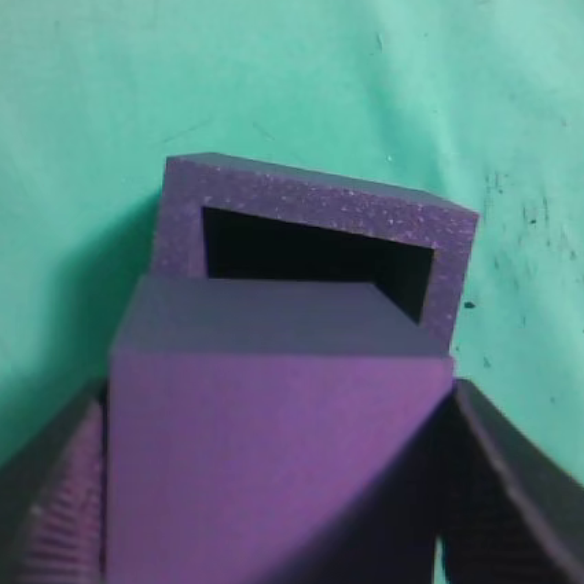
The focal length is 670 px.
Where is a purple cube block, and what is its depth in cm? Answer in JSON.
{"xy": [417, 234], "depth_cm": 17.0}
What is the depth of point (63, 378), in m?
0.27
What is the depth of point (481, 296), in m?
0.25
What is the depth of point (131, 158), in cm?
25.2
